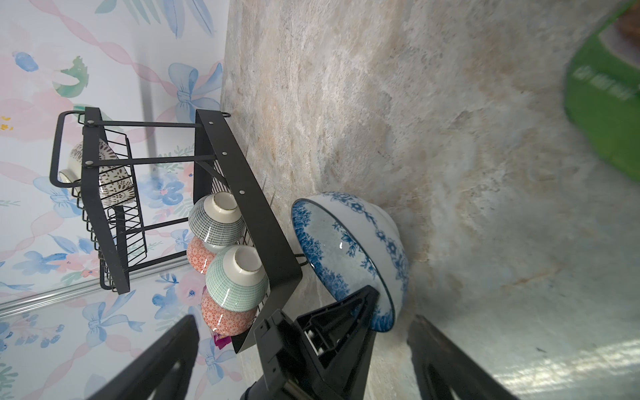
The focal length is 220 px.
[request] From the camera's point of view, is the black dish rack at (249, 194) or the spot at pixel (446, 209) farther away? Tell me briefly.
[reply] It would be the black dish rack at (249, 194).
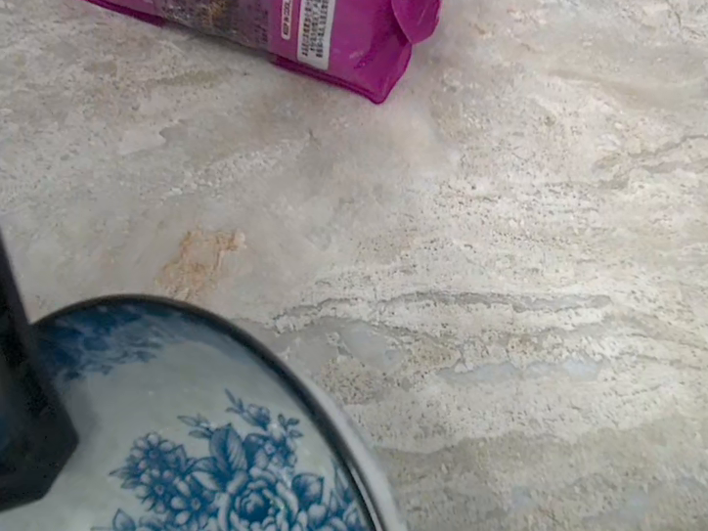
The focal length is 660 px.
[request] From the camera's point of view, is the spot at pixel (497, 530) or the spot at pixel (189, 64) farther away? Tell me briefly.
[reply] It would be the spot at pixel (189, 64).
